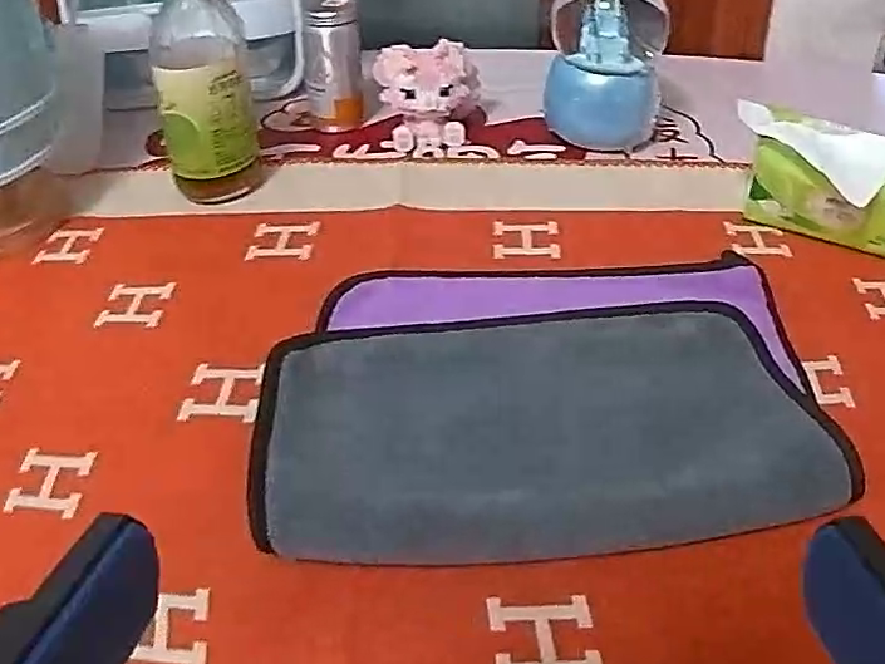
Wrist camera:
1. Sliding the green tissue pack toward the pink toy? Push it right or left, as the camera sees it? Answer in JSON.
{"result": "left"}
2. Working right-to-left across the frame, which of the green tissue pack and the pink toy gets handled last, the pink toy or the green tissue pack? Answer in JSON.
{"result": "the pink toy"}
